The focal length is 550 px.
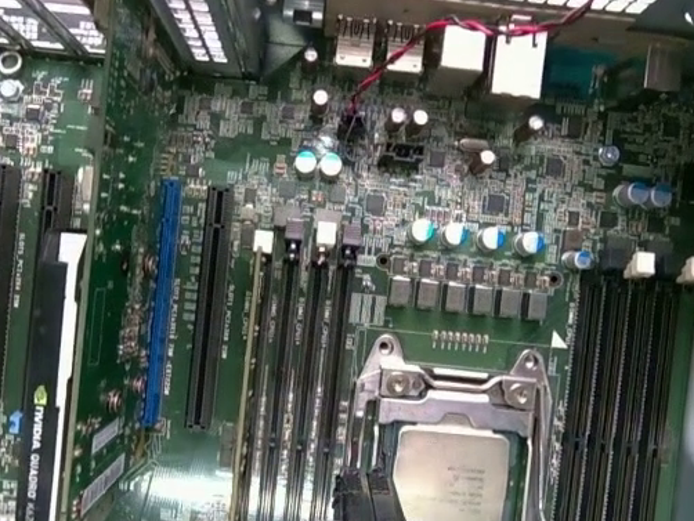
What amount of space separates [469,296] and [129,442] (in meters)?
0.13

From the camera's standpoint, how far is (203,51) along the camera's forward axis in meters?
0.18

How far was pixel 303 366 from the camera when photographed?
20.3 cm

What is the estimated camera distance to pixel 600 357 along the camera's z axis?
214 mm

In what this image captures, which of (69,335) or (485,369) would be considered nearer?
(69,335)

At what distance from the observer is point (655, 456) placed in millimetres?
212

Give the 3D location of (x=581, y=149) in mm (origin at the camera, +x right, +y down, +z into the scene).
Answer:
(90, -42, 217)

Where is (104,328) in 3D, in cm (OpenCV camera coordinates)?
(-6.6, 1.8, 14.5)

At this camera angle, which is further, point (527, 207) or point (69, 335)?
point (527, 207)

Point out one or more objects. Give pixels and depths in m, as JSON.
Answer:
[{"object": "cpu cover", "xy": [462, 395], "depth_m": 0.205}]

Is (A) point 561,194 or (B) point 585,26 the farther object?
(A) point 561,194

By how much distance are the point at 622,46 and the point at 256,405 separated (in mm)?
181

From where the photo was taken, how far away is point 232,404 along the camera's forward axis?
203mm

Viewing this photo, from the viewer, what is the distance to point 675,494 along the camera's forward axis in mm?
216

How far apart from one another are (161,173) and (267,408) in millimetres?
93

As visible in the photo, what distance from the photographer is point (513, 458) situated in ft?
0.68

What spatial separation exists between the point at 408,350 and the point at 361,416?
0.101ft

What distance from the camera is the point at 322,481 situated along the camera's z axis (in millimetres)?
202
